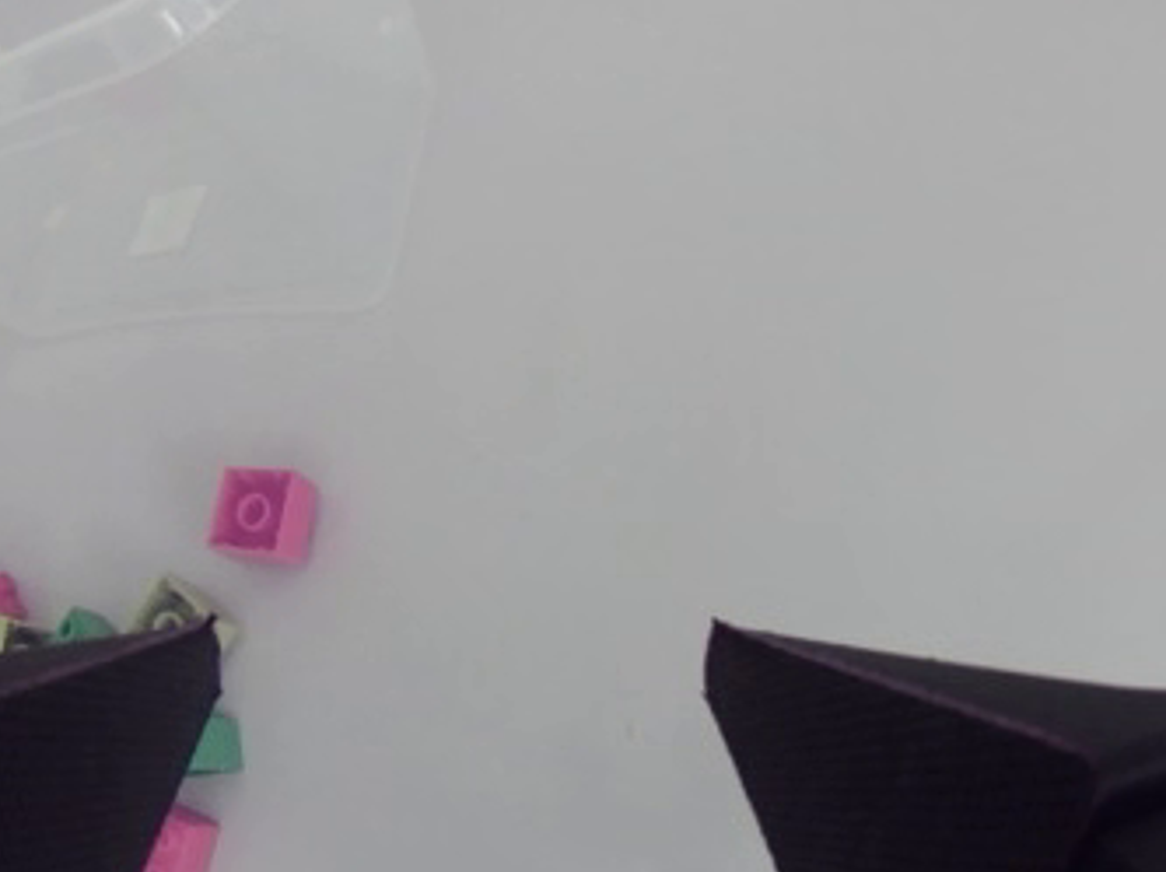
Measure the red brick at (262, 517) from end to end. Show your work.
Physical span: about 3.5 cm
Opposite edges: (256, 560), (271, 467)
Span in the image = sqrt((271 - 256)^2 + (560 - 467)^2) = 94 px
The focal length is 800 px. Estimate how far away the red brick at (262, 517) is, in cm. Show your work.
Depth = focal length * physical span / span in the image = 800 * 3.5 / 94 = 29.8 cm
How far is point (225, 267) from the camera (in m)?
0.317
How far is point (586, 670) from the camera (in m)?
0.243
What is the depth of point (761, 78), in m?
0.312
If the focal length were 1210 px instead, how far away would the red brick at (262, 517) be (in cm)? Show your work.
Depth = focal length * physical span / span in the image = 1210 * 3.5 / 94 = 45.1 cm
